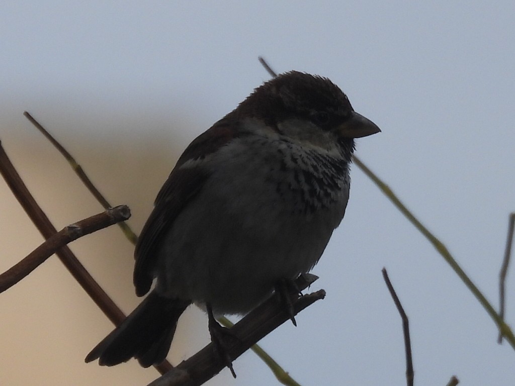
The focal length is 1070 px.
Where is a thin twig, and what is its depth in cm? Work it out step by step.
Location: (132, 238)
Edges: (26, 112), (294, 385)
Size in the image = √((294 - 26)² + (385 - 112)²) = 383 px
Physical size ≈ 12.7 cm
Distance = focal length · physical size / size in the image = 1070 · 12.7 / 383 = 35.5 cm
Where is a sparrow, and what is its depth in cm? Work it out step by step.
Location: (242, 211)
Edges: (110, 365), (341, 91)
Size in the image = √((341 - 110)² + (365 - 91)²) = 358 px
Physical size ≈ 13.4 cm
Distance = focal length · physical size / size in the image = 1070 · 13.4 / 358 = 40.1 cm
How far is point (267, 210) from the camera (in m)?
0.381
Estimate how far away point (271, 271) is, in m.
0.393
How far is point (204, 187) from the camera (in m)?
0.398
